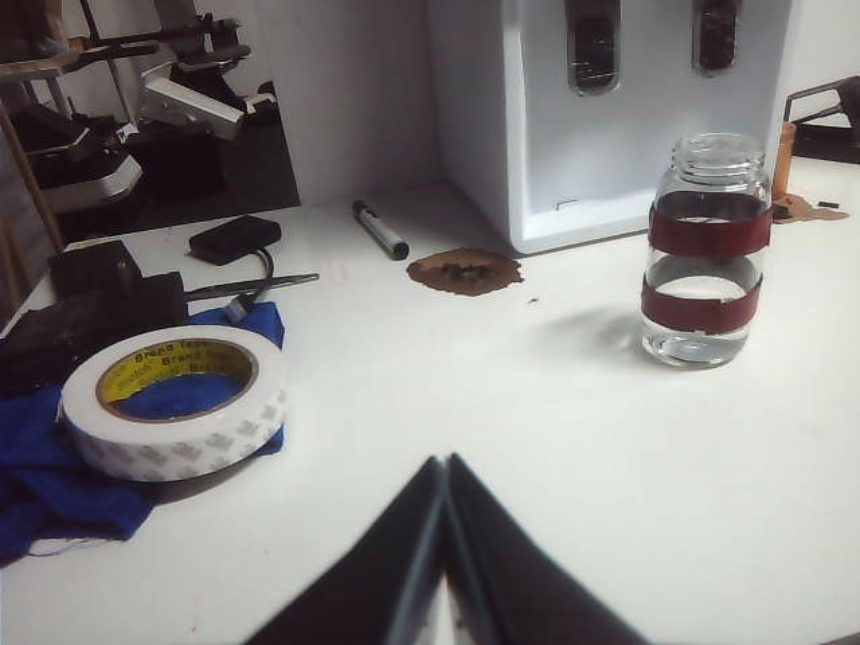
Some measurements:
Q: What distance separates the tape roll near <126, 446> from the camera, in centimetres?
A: 29.9 cm, roughly.
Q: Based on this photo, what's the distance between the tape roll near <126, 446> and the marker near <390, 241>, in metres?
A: It comes to 0.324 m.
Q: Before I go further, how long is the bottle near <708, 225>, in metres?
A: Maybe 0.138 m.
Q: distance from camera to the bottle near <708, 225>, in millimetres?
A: I'd estimate 328 mm.
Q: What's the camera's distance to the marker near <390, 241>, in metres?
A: Roughly 0.573 m.
